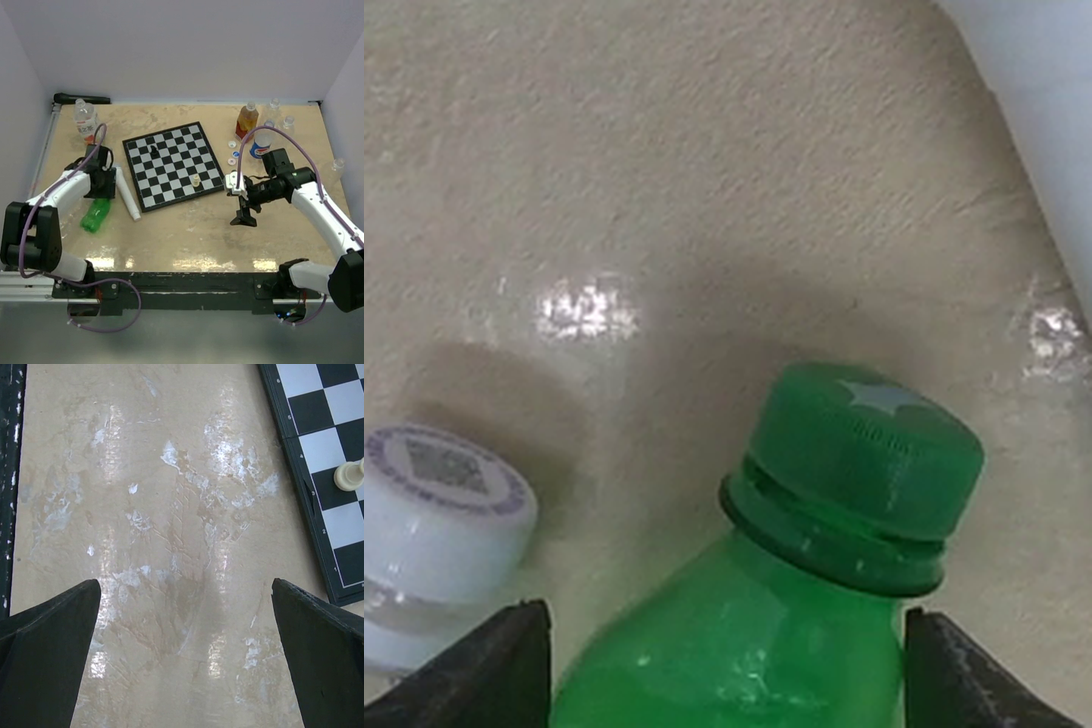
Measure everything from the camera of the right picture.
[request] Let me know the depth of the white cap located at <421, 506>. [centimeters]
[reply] Approximately 14.9 cm
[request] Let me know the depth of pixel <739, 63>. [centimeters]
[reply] Approximately 15.2 cm
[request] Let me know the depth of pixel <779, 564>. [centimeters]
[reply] Approximately 13.5 cm
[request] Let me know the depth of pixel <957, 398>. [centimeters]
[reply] Approximately 16.4 cm
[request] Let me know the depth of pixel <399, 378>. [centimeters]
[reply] Approximately 17.5 cm
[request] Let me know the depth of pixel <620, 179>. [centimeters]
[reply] Approximately 16.0 cm
